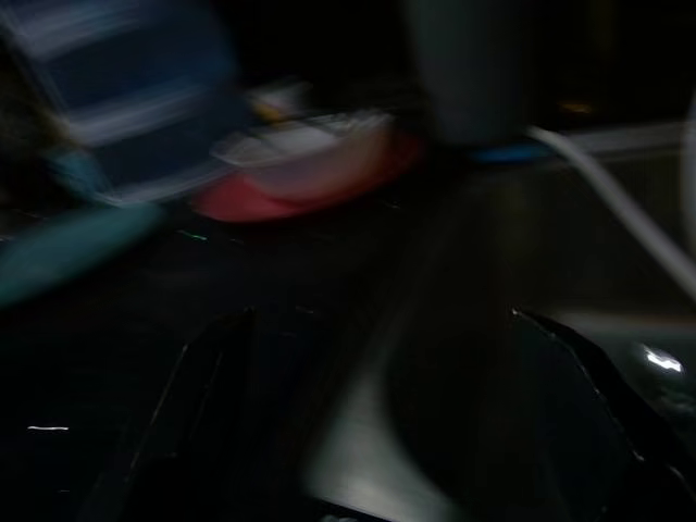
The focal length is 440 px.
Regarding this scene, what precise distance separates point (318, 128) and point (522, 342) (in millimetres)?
380

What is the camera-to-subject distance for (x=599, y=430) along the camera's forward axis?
0.239ft

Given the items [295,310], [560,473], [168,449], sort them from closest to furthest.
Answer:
[168,449] → [560,473] → [295,310]

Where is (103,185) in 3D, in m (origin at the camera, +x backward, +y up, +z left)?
(-0.567, 0.088, 0.313)

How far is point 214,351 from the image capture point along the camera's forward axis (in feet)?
0.264

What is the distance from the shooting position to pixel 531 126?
1.350 ft

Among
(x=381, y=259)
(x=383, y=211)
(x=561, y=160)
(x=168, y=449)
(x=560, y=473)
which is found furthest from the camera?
(x=561, y=160)

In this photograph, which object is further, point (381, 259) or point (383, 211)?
point (383, 211)

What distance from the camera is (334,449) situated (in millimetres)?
165

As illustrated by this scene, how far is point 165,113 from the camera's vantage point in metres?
0.540

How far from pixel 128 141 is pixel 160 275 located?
0.999ft

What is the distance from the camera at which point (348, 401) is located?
0.632 ft

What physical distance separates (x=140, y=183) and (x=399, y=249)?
41.3 centimetres

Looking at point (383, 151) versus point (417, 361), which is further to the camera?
point (383, 151)

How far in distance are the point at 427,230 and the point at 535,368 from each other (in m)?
0.238

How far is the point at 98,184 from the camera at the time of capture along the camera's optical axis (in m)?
0.569

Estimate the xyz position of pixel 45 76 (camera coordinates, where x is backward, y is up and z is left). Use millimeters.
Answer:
(-501, 202, 344)

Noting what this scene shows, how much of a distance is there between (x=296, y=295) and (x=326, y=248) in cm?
5.7

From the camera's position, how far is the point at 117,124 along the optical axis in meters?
0.533

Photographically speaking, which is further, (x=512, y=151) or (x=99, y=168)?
(x=99, y=168)

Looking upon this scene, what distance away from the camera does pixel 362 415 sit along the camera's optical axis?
7.45 inches

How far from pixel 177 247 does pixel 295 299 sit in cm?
16.6

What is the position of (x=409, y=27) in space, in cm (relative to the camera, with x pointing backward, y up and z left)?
(-41.4, 21.4, -6.1)
